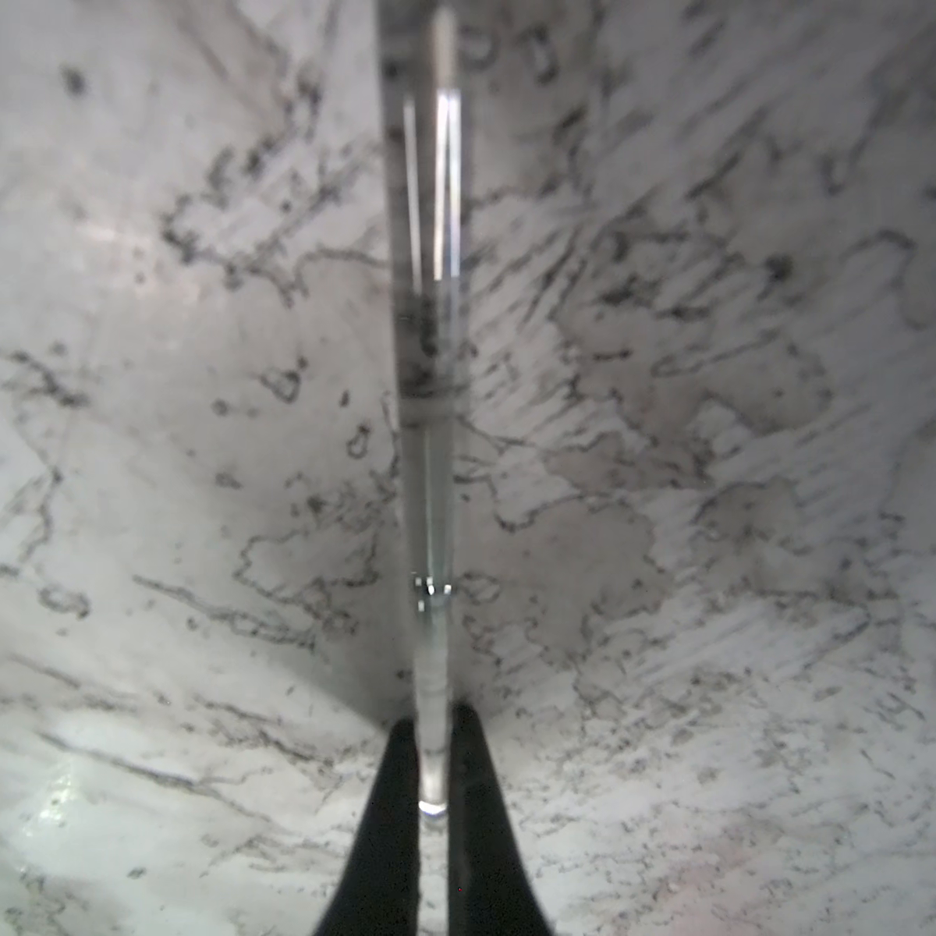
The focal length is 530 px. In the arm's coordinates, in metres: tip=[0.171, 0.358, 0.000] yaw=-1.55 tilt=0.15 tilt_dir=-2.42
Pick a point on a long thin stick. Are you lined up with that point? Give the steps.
Long thin stick: pixel (430, 486)
Where the gripper would land: (415, 735)
Gap right in the image ≈ 0.002 m
Gap up in the image ≈ 0.054 m
Image right, in the arm's axes = (cos(yaw), sin(yaw)) = (cos(-1.55), sin(-1.55)) = (0.021, -1.000)
Image up, in the arm's axes = (-sin(yaw), cos(yaw)) = (1.000, 0.021)
Move = gap right × image right + gap up × image up = 0.002 × (0.021, -1.000) + 0.054 × (1.000, 0.021) = (0.054, -0.001) m
Target = tip + move = (0.171, 0.358) + (0.054, -0.001) = (0.225, 0.357) m
Length of the move = √(0.054² + (-0.001)²) = 0.054 m
Lined up (within 0.02 m)? 0.054 ≥ 0.02, so no
